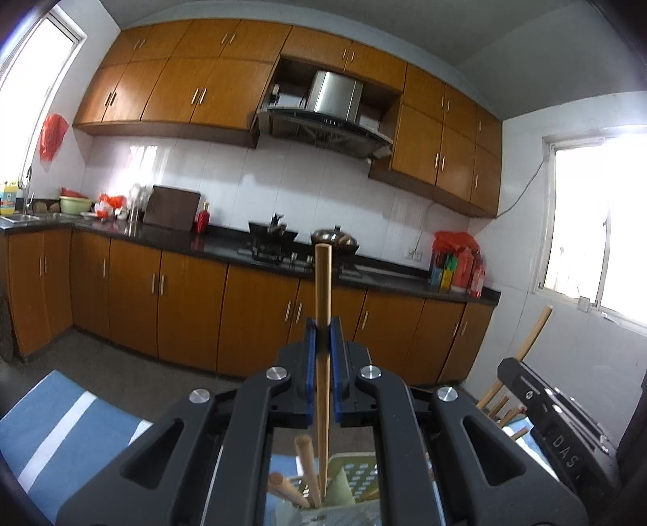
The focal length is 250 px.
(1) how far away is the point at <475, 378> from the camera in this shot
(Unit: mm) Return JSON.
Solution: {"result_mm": 1590}
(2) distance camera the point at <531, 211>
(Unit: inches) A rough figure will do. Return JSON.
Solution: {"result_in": 54}
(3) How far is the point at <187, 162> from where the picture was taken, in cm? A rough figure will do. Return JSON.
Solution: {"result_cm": 153}
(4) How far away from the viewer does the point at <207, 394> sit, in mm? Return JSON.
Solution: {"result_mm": 66}
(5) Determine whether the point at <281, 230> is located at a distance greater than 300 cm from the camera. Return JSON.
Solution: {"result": false}
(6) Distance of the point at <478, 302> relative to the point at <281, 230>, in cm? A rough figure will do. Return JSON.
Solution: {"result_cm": 145}
